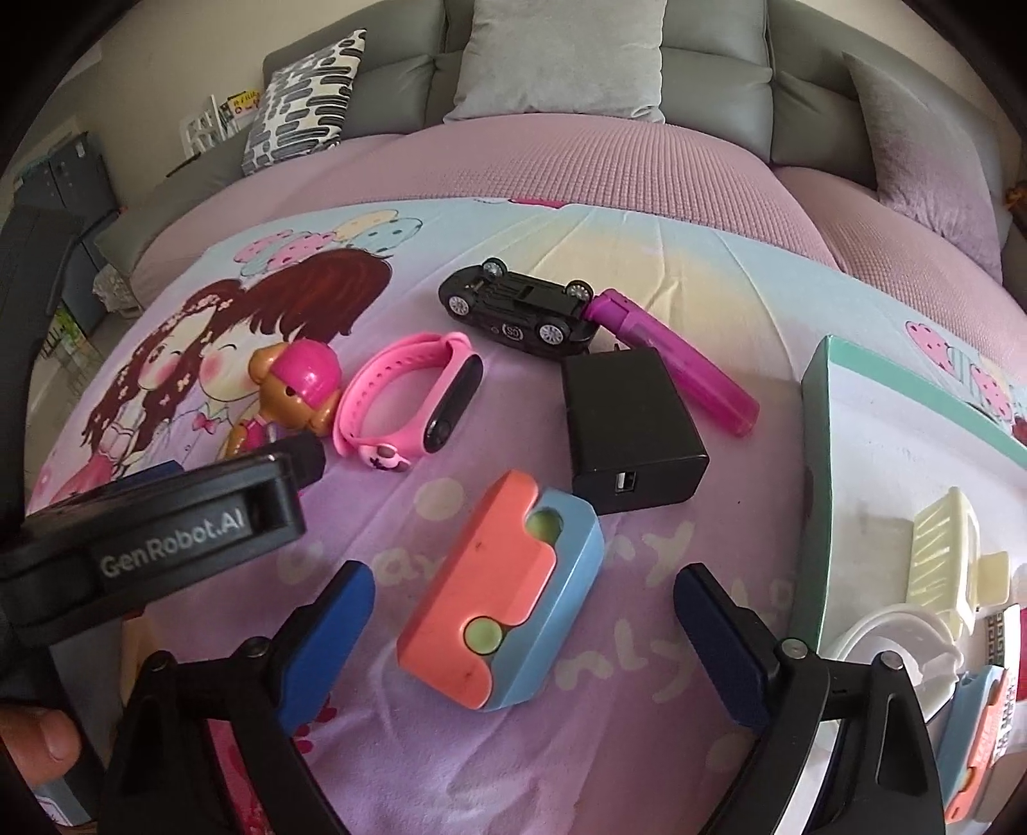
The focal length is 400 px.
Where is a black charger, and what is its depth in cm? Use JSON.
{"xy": [633, 424], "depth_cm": 11.7}
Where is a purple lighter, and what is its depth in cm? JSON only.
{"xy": [674, 363], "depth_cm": 14.0}
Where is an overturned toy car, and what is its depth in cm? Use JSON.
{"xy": [520, 306], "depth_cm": 15.7}
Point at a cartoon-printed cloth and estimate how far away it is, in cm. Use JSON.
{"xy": [674, 617], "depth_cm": 11.0}
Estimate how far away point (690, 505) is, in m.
0.13
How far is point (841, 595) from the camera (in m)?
0.10
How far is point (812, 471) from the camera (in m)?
0.12
